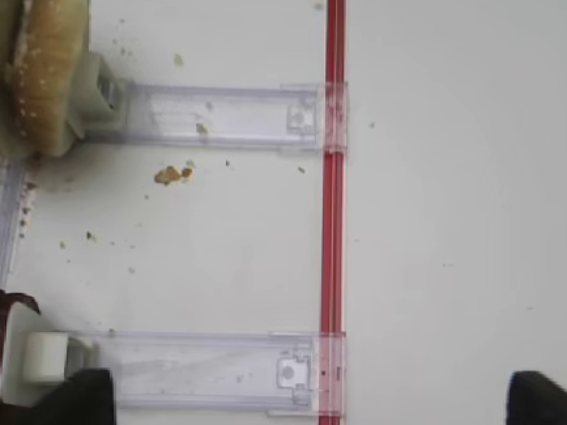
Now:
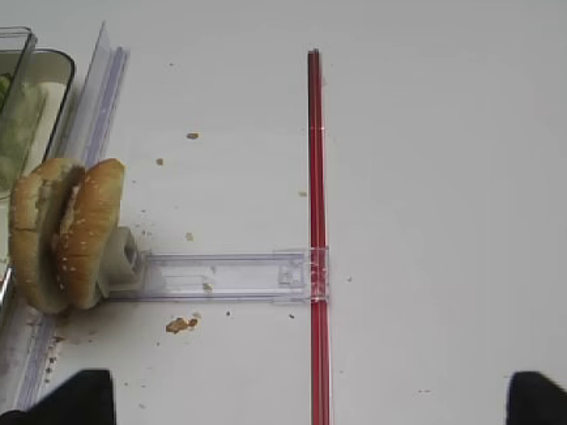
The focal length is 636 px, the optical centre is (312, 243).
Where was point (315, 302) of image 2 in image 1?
[329, 154]
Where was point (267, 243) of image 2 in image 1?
[274, 75]
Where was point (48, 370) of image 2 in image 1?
[22, 223]
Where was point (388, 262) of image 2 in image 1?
[420, 105]
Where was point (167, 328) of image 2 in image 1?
[156, 179]
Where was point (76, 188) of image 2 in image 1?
[28, 2]
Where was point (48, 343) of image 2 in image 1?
[19, 190]
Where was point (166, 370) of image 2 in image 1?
[157, 229]
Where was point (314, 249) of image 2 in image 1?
[330, 84]
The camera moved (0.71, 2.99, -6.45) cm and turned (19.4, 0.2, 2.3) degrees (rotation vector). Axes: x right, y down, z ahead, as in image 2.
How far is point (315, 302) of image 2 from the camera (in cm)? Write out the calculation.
Match in image 1: (329, 154)
Lens distortion: small
Corrected for the turn = (329, 154) rotated by (-19.4, -0.2, -2.3) degrees = (328, 371)
Disparity in y = 371 - 302 = 69 px
Pixels from centre = 371 - 243 = 128 px
Depth = (focal length × move down - pixels from centre × move ahead) / disparity = (636 × 2.99 - 128 × (-6.45)) / 69 = (1901.64 - (-825.6)) / 69 = 2727.24 / 69 = 39.5 cm
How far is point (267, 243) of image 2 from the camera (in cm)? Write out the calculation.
Match in image 1: (274, 75)
Lens distortion: small
Corrected for the turn = (274, 75) rotated by (-19.4, -0.2, -2.3) degrees = (271, 296)
Disparity in y = 296 - 243 = 53 px
Pixels from centre = 296 - 243 = 53 px
Depth = (focal length × move down - pixels from centre × move ahead) / disparity = (636 × 2.99 - 53 × (-6.45)) / 53 = (1901.64 - (-341.85)) / 53 = 2243.49 / 53 = 42.3 cm
